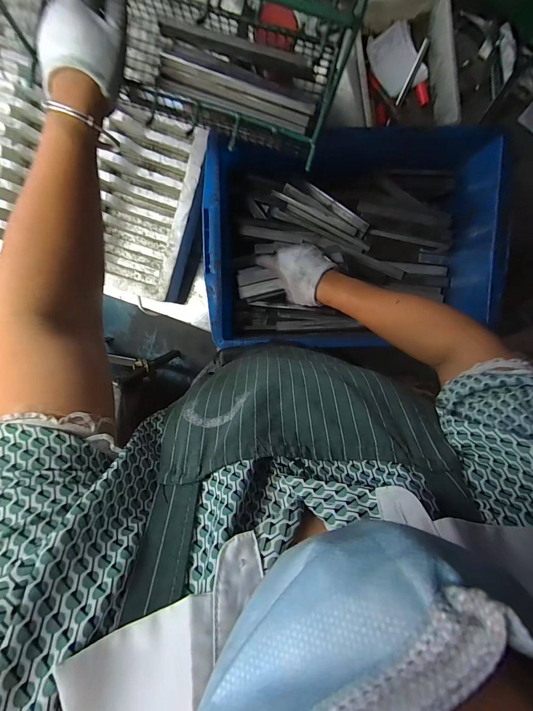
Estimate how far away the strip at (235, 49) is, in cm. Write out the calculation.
Opposite edges: (159, 29), (312, 70)
Actual size ≈ 18.3 cm
Size in pixels = √((312 - 159)² + (70 - 29)²) = 158 px
Focal length ≈ 310 px
Depth = focal length · actual size / size in pixels = 310 · 18.3 / 158 = 35.9 cm
